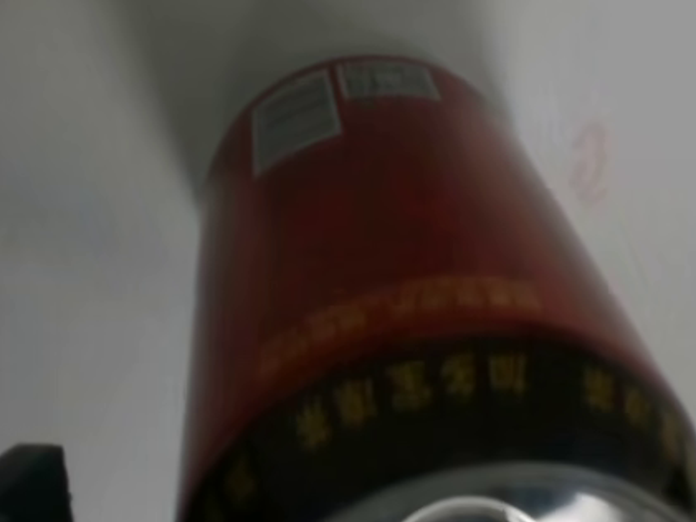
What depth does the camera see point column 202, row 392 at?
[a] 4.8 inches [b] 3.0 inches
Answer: [a] 4.8 inches
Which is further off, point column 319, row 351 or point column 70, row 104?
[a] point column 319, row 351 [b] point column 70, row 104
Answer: [b] point column 70, row 104
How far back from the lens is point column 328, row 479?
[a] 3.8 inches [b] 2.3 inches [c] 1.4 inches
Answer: [a] 3.8 inches
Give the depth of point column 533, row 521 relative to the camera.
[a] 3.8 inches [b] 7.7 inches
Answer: [a] 3.8 inches
